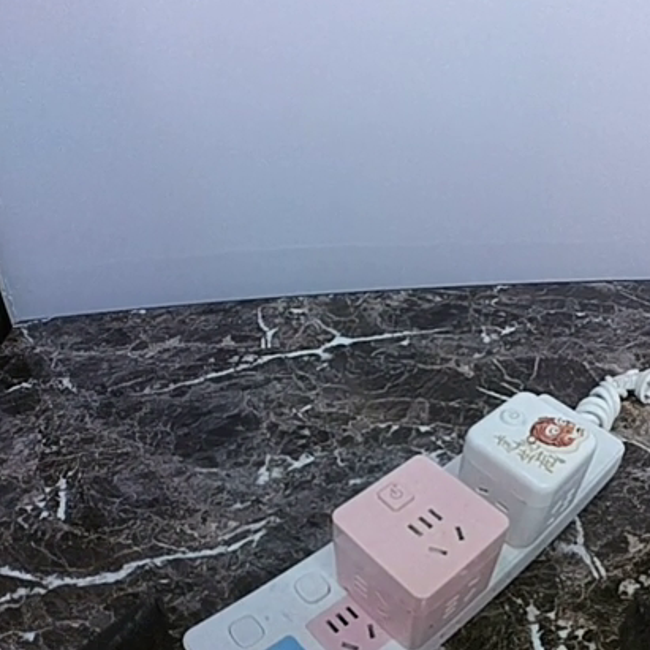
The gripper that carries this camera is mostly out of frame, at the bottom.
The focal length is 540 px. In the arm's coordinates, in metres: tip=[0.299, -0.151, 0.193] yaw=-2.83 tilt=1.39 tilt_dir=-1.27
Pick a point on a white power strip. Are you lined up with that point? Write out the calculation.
White power strip: at (255, 649)
Going straight down, the gripper lands: below the picture
Offset right in the picture ≈ -0.060 m
Offset up in the picture ≈ 0.062 m
Picture right, in the arm's axes = (cos(yaw), sin(yaw)) = (cos(-2.83), sin(-2.83)) = (-0.952, -0.307)
Picture up, in the arm's axes = (-sin(yaw), cos(yaw)) = (0.307, -0.952)
Move = offset right * picture right + offset up * picture up = -0.060 * (-0.952, -0.307) + 0.062 * (0.307, -0.952) = (0.076, -0.041) m
New position = tip + move = (0.299, -0.151) + (0.076, -0.041) = (0.375, -0.192) m
Length of the move = sqrt(0.076^2 + (-0.041)^2) = 0.086 m
Lined up (within 0.02 m)? 0.086 >= 0.02, so no
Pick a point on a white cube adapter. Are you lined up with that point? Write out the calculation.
White cube adapter: at (540, 459)
Going straight down, the gripper lands: below the picture
Offset right in the picture ≈ 0.077 m
Offset up in the picture ≈ 0.140 m
Picture right, in the arm's axes = (cos(yaw), sin(yaw)) = (cos(-2.83), sin(-2.83)) = (-0.952, -0.307)
Picture up, in the arm's axes = (-sin(yaw), cos(yaw)) = (0.307, -0.952)
Move = offset right * picture right + offset up * picture up = 0.077 * (-0.952, -0.307) + 0.140 * (0.307, -0.952) = (-0.030, -0.157) m
New position = tip + move = (0.299, -0.151) + (-0.030, -0.157) = (0.269, -0.308) m
Length of the move = sqrt((-0.030)^2 + (-0.157)^2) = 0.160 m
Lined up (within 0.02 m)? 0.160 >= 0.02, so no
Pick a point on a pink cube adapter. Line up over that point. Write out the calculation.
Pink cube adapter: at (419, 547)
Going straight down, the gripper lands: below the picture
Offset right in the picture ≈ 0.015 m
Offset up in the picture ≈ 0.089 m
Picture right, in the arm's axes = (cos(yaw), sin(yaw)) = (cos(-2.83), sin(-2.83)) = (-0.952, -0.307)
Picture up, in the arm's axes = (-sin(yaw), cos(yaw)) = (0.307, -0.952)
Move = offset right * picture right + offset up * picture up = 0.015 * (-0.952, -0.307) + 0.089 * (0.307, -0.952) = (0.013, -0.089) m
New position = tip + move = (0.299, -0.151) + (0.013, -0.089) = (0.312, -0.240) m
Length of the move = sqrt(0.013^2 + (-0.089)^2) = 0.090 m
Already lined up (within 0.02 m)? 0.090 >= 0.02, so no
